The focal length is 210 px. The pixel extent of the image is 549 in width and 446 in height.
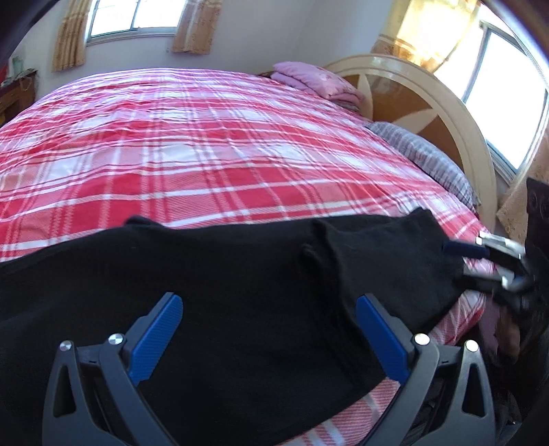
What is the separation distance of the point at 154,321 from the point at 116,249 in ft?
0.195

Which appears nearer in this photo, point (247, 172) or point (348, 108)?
point (247, 172)

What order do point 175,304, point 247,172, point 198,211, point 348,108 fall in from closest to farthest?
point 175,304, point 198,211, point 247,172, point 348,108

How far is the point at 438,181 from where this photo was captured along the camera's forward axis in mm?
556

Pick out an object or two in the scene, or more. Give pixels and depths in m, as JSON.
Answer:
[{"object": "red-and-white plaid bed", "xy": [206, 144], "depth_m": 0.251}]

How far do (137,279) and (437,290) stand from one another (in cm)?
27.2

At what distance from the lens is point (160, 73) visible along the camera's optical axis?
60.0cm

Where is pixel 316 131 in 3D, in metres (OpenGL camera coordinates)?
(0.110, 0.231, -0.425)

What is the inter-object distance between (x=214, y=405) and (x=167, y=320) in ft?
0.177

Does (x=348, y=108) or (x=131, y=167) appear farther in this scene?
(x=348, y=108)

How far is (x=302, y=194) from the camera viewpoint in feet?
0.726

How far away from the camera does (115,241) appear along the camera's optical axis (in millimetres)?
105

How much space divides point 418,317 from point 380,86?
1.362 m

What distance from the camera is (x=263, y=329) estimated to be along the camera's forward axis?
116 mm

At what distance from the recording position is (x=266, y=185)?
0.217 m

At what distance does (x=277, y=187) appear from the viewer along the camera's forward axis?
22.0 centimetres

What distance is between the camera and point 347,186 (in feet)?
0.875

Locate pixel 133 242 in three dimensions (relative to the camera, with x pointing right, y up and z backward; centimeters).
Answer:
(-8.2, -0.5, -11.0)
